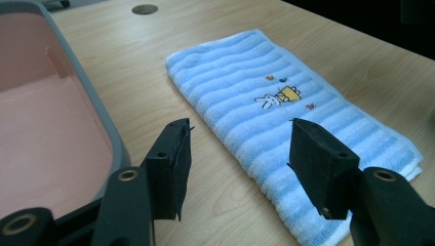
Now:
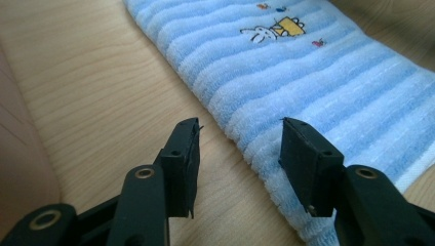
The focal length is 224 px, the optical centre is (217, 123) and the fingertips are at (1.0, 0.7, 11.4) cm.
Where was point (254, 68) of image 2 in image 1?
[265, 128]
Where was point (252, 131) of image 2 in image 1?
[266, 173]
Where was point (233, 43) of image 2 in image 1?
[250, 110]
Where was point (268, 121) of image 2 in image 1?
[276, 165]
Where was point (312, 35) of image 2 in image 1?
[306, 100]
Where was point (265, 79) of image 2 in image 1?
[272, 136]
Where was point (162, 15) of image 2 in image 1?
[200, 89]
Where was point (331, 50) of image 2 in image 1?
[319, 113]
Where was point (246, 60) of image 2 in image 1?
[260, 123]
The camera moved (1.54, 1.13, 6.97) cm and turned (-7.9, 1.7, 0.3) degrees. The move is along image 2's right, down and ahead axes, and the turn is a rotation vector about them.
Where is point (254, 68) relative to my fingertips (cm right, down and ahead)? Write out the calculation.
Match in image 1: (265, 128)
Lens distortion: small
With the camera's turn undone = (265, 128) rotated by (7.9, -1.7, -0.3) degrees = (258, 97)
Shift in y = 97 - 68 = 29 px
Pixels from centre = 97 - 123 = -26 px
Depth = (focal length · move down - pixels from centre · move ahead) / shift = (224 · 1.13 - (-26) · 6.97) / 29 = (253.12 - (-181.22)) / 29 = 434.34 / 29 = 15.0 cm
Right of the camera = (x - centre x) · depth / focal length = (254 - 217) · 15.0 / 224 = 2.5 cm
Down from the camera = (y - centre y) · depth / focal length = (68 - 123) · 15.0 / 224 = -3.7 cm
Offset = (right, down, depth) - fingertips = (2.5, -3.7, 15.0) - (1.0, 0.7, 11.4) = (1.5, -4.4, 3.6) cm
If I closed now, would that point be between the fingertips? no
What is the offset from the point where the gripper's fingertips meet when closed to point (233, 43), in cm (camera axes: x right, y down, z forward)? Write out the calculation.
Match in image 1: (250, 110)
Lens distortion: small
With the camera's turn undone = (250, 110) rotated by (7.9, -1.7, -0.3) degrees = (244, 79)
Shift in y = 79 - 43 = 36 px
Pixels from centre = 79 - 123 = -44 px
Depth = (focal length · move down - pixels from centre · move ahead) / shift = (224 · 1.13 - (-44) · 6.97) / 36 = (253.12 - (-306.68)) / 36 = 559.8 / 36 = 15.5 cm
Right of the camera = (x - centre x) · depth / focal length = (233 - 217) · 15.5 / 224 = 1.1 cm
Down from the camera = (y - centre y) · depth / focal length = (43 - 123) · 15.5 / 224 = -5.5 cm
Offset = (right, down, depth) - fingertips = (1.1, -5.5, 15.5) - (1.0, 0.7, 11.4) = (0.1, -6.2, 4.1) cm
If I closed now, would that point be between the fingertips? no
